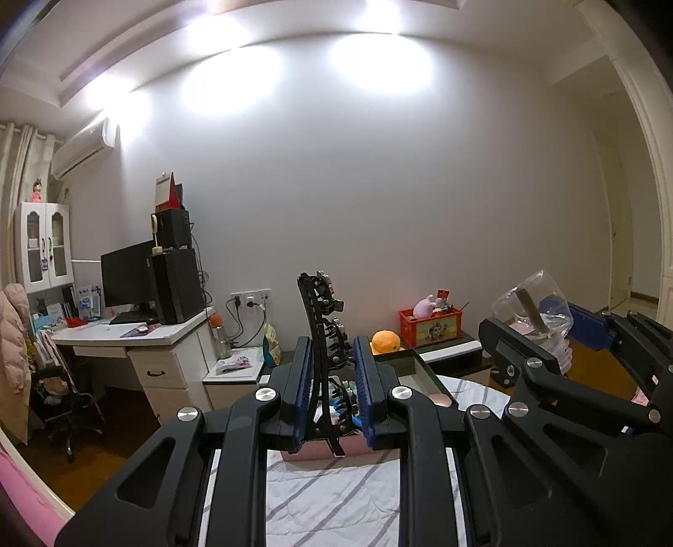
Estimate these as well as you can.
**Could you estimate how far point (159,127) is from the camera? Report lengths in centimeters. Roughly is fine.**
~129 cm

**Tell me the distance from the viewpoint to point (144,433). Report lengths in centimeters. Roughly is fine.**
~114 cm

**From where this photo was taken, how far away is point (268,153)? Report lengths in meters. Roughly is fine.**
~1.36 m

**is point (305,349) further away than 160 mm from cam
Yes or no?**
no

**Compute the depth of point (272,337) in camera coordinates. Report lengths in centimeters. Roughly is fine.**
~136 cm

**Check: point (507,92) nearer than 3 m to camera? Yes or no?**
yes

